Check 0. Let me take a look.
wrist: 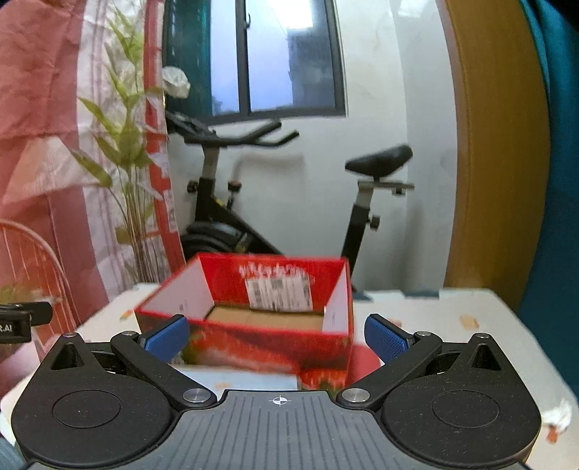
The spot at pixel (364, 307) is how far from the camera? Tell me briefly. Looks like 57.5 cm.
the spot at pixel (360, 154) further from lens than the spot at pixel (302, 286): yes
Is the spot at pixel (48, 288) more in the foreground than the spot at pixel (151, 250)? yes
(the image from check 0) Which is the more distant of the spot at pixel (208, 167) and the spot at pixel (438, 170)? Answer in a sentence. The spot at pixel (208, 167), it's more distant.
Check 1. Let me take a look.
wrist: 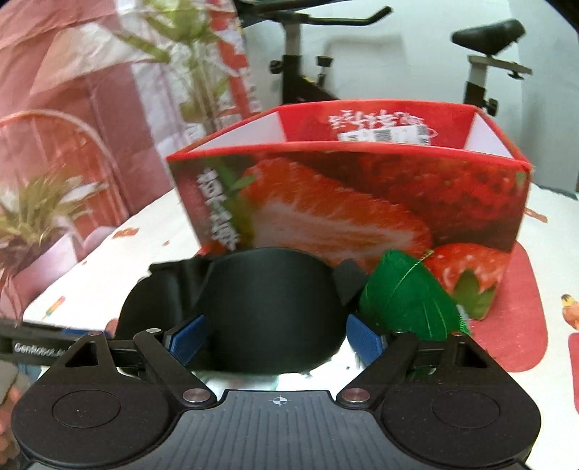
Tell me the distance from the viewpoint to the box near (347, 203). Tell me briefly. Estimated at 17.3 cm.
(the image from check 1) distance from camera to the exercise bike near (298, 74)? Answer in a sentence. It's 74.6 cm away.
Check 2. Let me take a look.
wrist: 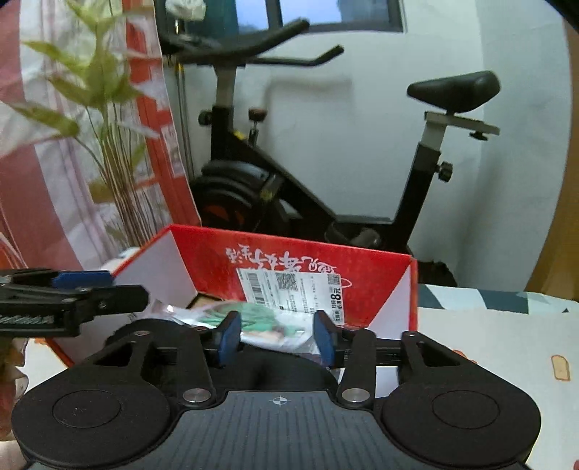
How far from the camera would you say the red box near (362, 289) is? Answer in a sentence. That's 27.6 cm.
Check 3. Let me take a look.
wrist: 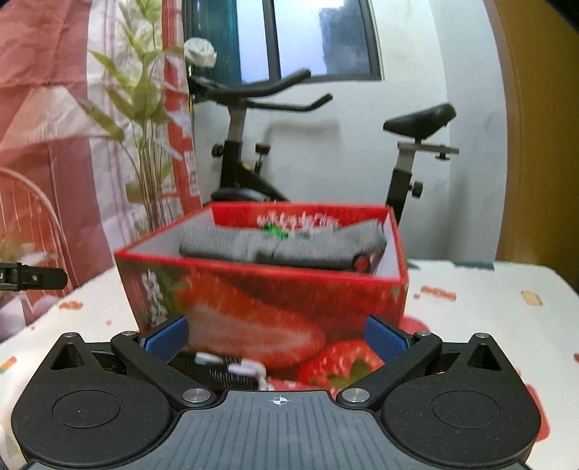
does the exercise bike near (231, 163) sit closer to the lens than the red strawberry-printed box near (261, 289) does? no
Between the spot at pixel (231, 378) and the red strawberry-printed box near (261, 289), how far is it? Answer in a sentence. The distance is about 8.8 cm.
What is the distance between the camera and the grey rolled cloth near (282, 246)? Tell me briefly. Close to 36.1 cm.
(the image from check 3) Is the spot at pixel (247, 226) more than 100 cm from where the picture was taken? no
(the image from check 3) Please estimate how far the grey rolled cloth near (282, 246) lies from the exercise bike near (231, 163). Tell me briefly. Straight line: 66.8 cm.
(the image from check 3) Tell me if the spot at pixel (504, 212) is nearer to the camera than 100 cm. yes
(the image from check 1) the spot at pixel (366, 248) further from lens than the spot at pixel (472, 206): yes
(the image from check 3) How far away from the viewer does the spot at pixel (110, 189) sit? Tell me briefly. 53.8 cm, roughly.
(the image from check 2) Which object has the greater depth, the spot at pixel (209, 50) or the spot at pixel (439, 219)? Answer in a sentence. It would be the spot at pixel (439, 219).
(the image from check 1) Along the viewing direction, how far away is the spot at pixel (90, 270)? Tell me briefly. Approximately 36.3 cm.
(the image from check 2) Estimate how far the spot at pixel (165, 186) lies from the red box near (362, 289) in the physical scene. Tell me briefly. Around 58.8 cm.
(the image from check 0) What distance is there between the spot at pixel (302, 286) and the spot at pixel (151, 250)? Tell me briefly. 52.7 cm
